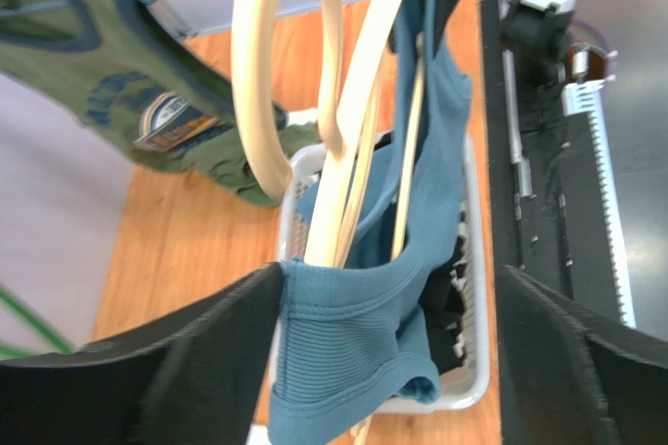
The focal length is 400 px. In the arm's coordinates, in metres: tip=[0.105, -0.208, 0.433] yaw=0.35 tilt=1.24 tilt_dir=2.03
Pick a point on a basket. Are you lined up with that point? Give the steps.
Basket: pixel (472, 371)
Going straight down, the gripper lands at: (483, 348)
Gap right in the image ≈ -0.006 m
Gap up in the image ≈ -0.031 m
Image right, in the arm's axes = (cos(yaw), sin(yaw)) = (cos(0.35), sin(0.35)) = (0.939, 0.343)
Image up, in the arm's axes = (-sin(yaw), cos(yaw)) = (-0.343, 0.939)
Move = gap right * image right + gap up * image up = -0.006 * (0.939, 0.343) + (-0.031) * (-0.343, 0.939) = (0.005, -0.031) m
Target = tip + move = (0.105, -0.208) + (0.005, -0.031) = (0.110, -0.239) m
Distance to move = sqrt(0.005^2 + (-0.031)^2) = 0.031 m
Lined up (within 0.02 m)? 0.031 >= 0.02, so no
